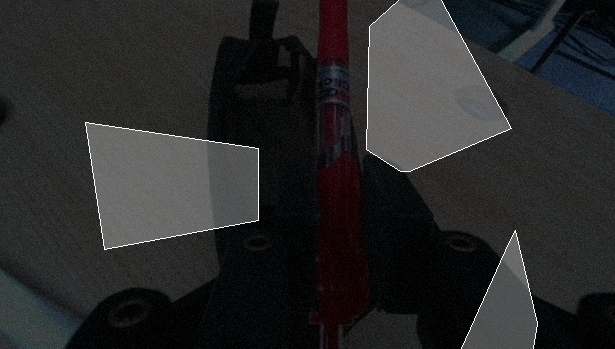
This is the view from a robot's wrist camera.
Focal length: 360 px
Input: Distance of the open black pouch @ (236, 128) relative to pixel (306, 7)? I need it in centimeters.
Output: 20.0 centimetres
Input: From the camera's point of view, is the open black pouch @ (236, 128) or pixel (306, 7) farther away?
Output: Pixel (306, 7)
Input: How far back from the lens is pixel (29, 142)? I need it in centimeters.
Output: 25.5 centimetres
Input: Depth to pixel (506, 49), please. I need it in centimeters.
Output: 143.1 centimetres
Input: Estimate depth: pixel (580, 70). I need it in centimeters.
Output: 145.2 centimetres
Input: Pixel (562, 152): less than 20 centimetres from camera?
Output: No
